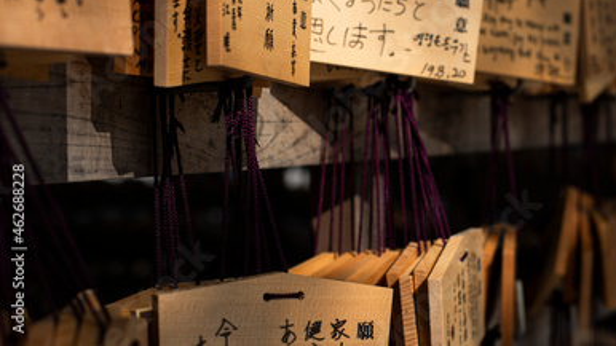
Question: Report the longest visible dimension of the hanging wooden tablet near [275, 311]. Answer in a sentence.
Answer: Physically, the hanging wooden tablet near [275, 311] is about 0.14 metres in length.

